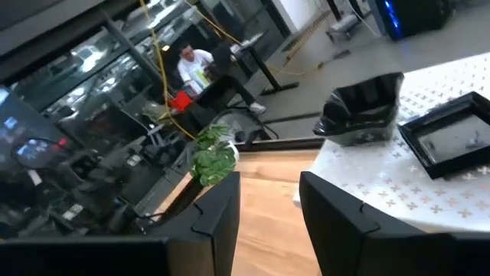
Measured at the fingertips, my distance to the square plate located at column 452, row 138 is 0.180 m.
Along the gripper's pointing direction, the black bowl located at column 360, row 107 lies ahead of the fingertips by 0.209 m.
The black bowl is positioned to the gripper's right.
